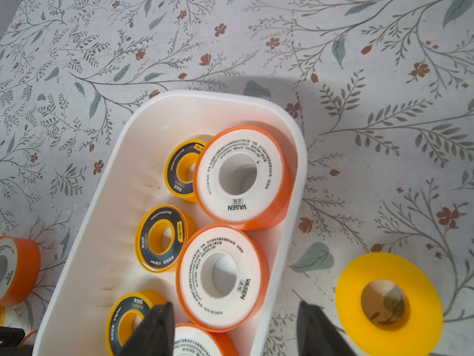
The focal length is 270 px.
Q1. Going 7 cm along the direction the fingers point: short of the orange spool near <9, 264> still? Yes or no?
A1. yes

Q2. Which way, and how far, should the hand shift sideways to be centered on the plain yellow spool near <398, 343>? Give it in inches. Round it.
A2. Around 4 in to the right.

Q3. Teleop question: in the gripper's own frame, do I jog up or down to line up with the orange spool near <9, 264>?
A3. It's down in the gripper's frame.

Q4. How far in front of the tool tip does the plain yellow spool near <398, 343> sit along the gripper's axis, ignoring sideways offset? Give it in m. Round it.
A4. Around 0.04 m forward.

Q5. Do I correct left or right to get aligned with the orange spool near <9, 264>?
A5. Left, that's it.

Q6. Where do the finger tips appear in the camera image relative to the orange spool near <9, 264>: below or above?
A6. The finger tips appear below the orange spool near <9, 264> in the camera image.

